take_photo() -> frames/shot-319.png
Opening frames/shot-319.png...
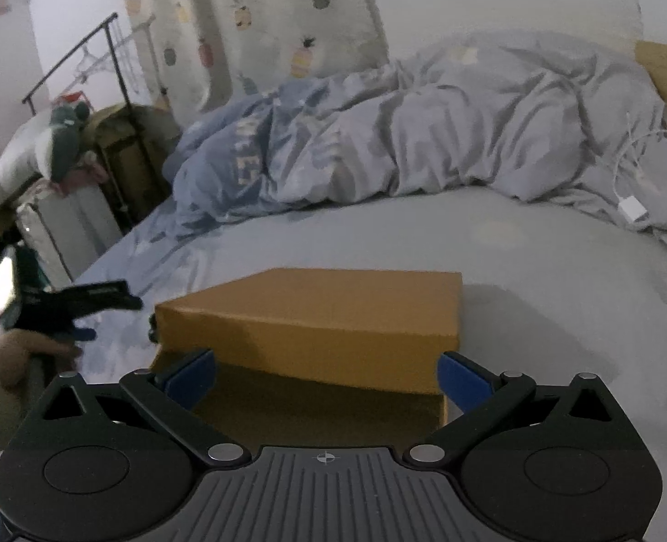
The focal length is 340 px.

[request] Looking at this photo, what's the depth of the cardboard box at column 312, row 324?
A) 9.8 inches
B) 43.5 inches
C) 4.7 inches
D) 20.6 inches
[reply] A
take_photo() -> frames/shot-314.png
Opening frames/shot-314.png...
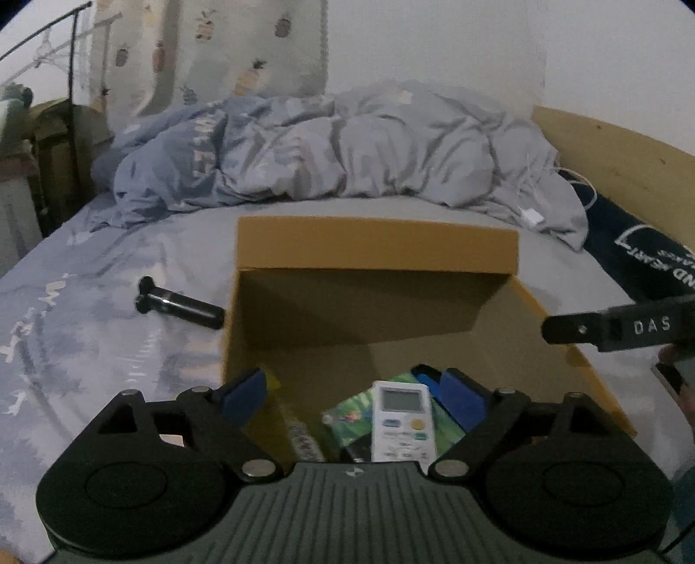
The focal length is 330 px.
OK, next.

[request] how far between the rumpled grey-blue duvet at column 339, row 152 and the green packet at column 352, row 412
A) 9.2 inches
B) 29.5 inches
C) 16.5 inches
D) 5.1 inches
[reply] B
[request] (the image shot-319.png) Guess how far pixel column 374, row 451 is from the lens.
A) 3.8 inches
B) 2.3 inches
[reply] B
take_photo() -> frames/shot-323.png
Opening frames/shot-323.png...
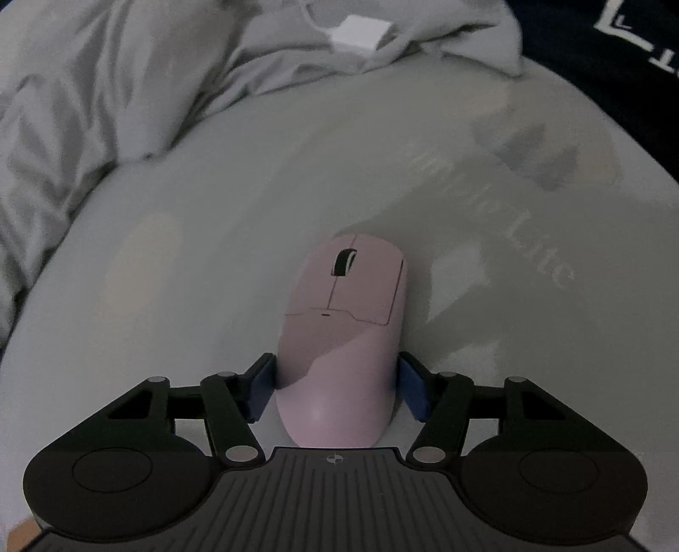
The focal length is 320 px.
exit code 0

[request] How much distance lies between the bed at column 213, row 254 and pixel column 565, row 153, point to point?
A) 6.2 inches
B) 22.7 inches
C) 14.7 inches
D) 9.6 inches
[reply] D
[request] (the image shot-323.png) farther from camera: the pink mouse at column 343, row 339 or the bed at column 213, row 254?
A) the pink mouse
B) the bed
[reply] B
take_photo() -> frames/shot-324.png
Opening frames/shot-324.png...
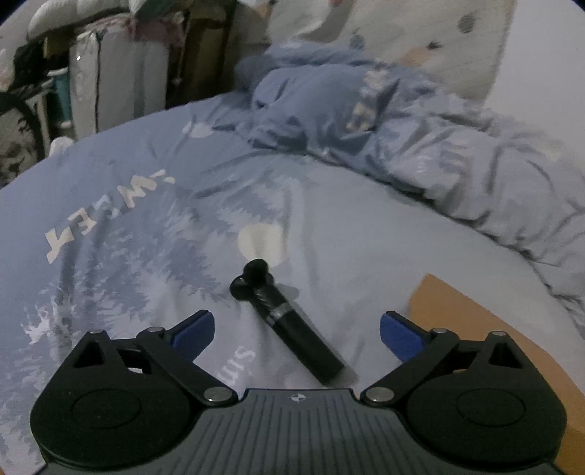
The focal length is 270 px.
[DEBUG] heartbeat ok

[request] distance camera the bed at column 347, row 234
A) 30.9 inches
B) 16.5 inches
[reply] B
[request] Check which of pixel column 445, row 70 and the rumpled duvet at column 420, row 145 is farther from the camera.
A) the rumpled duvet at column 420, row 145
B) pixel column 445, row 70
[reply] B
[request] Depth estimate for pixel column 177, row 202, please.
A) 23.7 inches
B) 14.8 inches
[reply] B
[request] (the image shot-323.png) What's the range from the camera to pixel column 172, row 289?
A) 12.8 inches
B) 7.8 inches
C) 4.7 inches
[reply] B
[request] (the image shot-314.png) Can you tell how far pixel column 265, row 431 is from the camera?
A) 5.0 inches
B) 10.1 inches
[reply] B
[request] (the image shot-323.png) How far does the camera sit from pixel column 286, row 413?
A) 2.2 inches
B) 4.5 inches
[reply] B
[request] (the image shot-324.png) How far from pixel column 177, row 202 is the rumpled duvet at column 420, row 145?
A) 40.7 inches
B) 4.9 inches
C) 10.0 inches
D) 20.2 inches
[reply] D
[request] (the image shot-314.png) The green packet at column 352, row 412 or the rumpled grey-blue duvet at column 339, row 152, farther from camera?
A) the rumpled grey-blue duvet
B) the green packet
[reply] A
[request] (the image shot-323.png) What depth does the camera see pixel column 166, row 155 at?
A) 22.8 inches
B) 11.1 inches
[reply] B
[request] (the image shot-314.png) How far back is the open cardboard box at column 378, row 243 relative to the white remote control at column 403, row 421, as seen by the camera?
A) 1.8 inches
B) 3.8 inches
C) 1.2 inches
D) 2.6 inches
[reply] D
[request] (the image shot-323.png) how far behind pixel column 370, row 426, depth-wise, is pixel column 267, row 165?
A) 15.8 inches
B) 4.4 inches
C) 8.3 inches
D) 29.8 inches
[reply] B
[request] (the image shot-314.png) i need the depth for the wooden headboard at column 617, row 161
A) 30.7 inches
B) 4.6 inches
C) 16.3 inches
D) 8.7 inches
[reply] A
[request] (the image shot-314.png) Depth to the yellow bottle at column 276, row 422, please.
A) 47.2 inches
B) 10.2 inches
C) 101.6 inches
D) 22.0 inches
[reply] B
